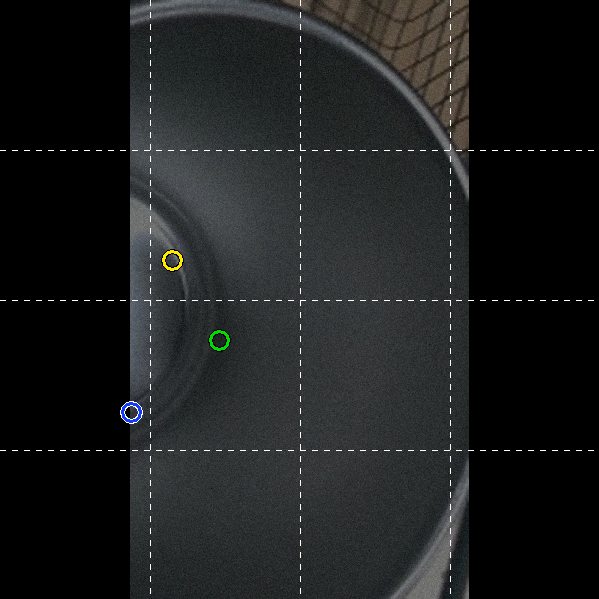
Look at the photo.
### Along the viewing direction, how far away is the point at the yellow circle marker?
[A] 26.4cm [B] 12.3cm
[B]

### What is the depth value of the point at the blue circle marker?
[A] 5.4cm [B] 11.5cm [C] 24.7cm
[B]

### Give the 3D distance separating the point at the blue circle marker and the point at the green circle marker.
2.2cm

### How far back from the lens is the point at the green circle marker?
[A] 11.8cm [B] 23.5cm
[A]

